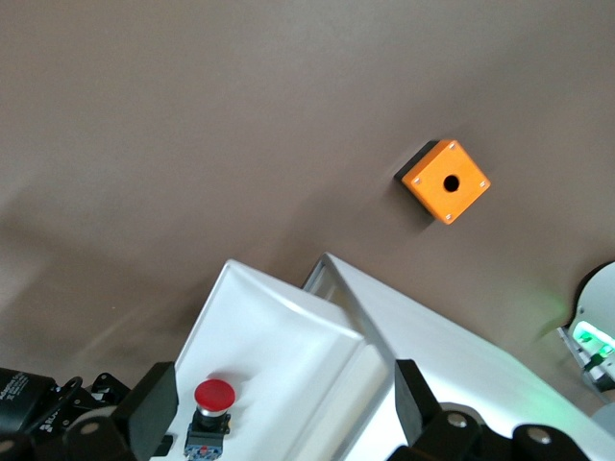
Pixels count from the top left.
**Distance and direction, both horizontal and vertical, from the gripper's aim to the red-capped button?**
7.2cm to the left, then 10.3cm down

**Give the along-axis distance from the fingertip plane to the red-capped button.**
15.5cm

